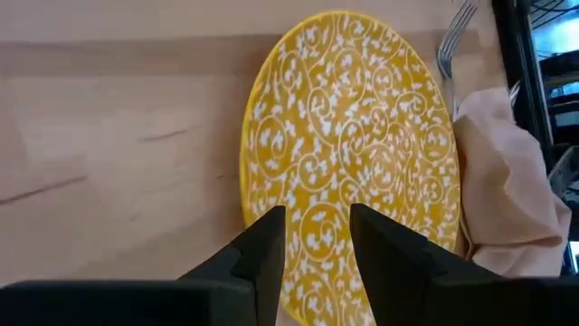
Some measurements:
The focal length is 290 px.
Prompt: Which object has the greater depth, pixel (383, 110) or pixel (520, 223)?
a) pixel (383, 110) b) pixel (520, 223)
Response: b) pixel (520, 223)

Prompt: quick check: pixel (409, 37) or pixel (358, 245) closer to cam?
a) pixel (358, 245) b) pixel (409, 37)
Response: a) pixel (358, 245)

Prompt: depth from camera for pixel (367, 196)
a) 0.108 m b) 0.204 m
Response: b) 0.204 m

